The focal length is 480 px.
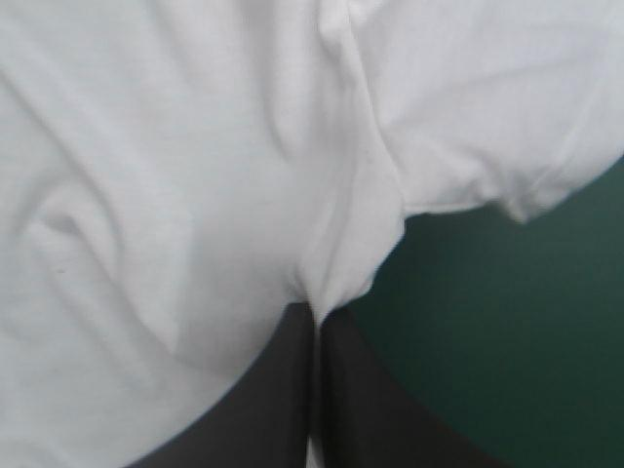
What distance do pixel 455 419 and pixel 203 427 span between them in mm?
171

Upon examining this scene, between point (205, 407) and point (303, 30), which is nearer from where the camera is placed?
point (303, 30)

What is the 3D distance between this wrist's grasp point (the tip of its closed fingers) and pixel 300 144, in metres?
0.08

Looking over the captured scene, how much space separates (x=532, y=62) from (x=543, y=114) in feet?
0.06

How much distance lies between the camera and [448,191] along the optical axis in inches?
6.66

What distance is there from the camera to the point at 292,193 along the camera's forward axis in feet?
0.60

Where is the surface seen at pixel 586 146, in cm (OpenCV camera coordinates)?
(9.5, -2.2, 16.8)

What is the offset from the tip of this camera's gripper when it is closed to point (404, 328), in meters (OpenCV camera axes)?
(0.038, 0.017, 0.082)

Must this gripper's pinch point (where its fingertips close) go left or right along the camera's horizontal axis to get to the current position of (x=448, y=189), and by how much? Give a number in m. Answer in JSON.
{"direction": "right", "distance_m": 0.047}

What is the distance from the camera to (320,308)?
11.4cm

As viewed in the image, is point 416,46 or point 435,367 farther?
point 435,367

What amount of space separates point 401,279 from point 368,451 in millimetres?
141

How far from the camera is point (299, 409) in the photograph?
0.08m

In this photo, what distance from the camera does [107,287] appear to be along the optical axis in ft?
0.70

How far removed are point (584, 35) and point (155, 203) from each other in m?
0.17

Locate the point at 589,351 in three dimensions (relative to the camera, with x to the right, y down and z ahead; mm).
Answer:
(112, 56, 195)

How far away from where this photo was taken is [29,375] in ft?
0.76

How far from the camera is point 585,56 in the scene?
16.4cm

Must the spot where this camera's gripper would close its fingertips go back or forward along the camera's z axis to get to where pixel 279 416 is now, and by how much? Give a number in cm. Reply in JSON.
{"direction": "back", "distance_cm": 5.1}

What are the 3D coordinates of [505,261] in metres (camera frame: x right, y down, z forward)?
(0.077, 0.020, 0.193)

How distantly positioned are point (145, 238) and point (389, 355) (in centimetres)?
11.3

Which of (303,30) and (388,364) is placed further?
(388,364)

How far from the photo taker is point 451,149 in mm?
165

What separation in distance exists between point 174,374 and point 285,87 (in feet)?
0.44

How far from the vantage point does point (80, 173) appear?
197 millimetres
